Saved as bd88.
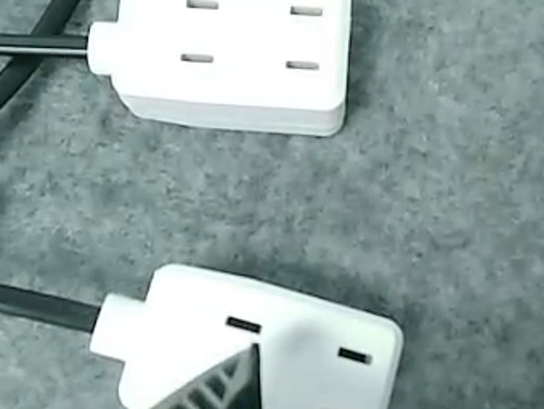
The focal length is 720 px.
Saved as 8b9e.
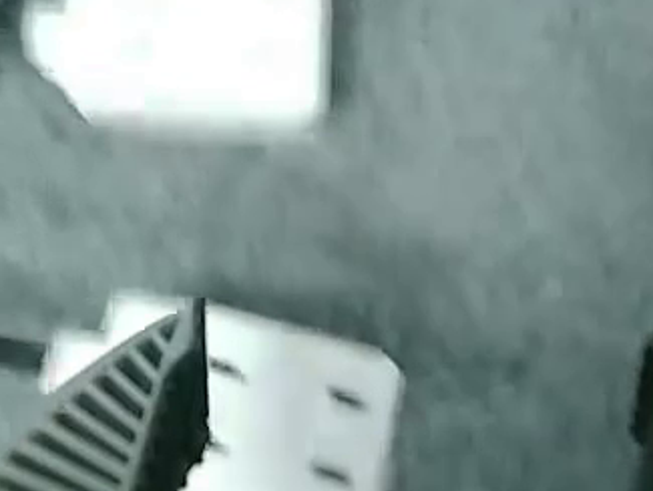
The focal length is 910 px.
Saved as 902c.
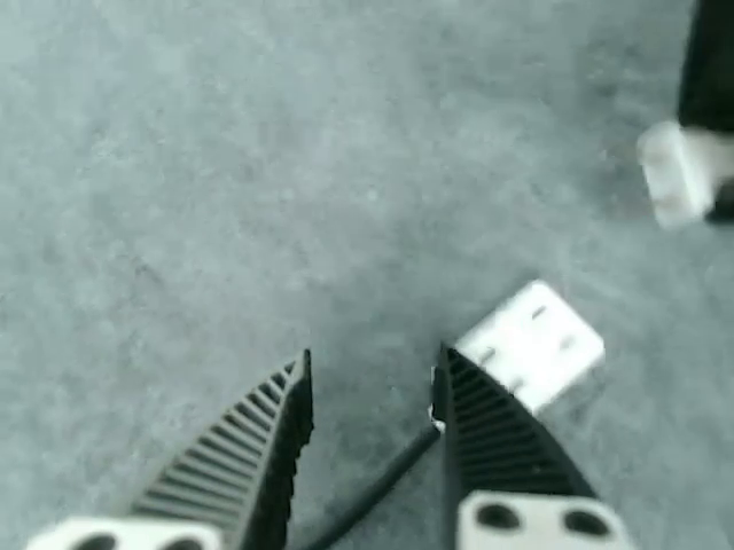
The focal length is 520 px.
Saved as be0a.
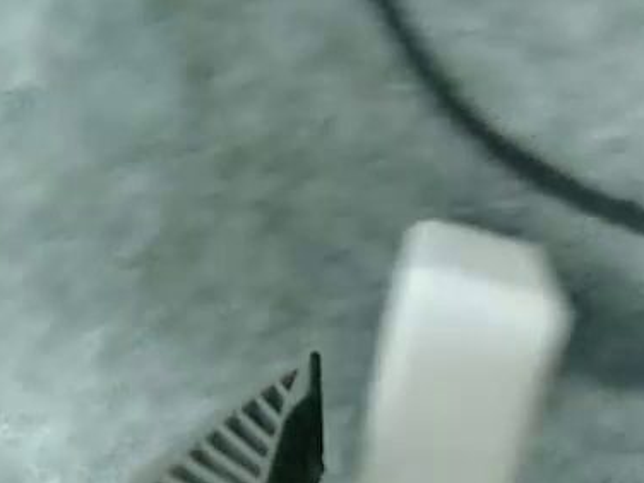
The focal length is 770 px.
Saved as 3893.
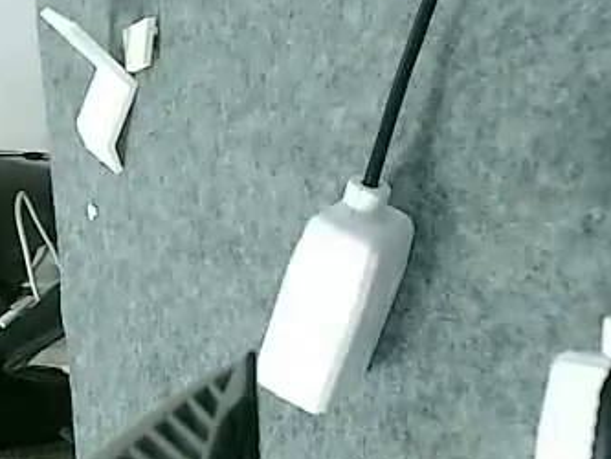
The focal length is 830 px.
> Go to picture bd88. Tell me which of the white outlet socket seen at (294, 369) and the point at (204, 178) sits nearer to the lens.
white outlet socket seen at (294, 369)
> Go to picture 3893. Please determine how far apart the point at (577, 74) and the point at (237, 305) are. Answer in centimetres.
14.8
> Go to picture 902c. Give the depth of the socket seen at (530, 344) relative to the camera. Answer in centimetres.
16.2
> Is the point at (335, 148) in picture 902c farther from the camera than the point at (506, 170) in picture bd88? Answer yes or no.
yes
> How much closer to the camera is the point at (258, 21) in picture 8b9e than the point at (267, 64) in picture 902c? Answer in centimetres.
9.5
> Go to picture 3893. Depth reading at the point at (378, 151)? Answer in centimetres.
20.3
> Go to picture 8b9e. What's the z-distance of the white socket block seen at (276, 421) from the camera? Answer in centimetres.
15.0
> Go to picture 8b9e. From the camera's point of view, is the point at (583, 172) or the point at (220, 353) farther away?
point at (583, 172)
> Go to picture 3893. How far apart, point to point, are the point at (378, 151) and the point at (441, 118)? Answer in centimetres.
1.7
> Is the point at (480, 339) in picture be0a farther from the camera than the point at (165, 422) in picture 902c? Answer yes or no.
no
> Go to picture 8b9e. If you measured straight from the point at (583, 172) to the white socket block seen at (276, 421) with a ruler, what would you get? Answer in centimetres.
7.8
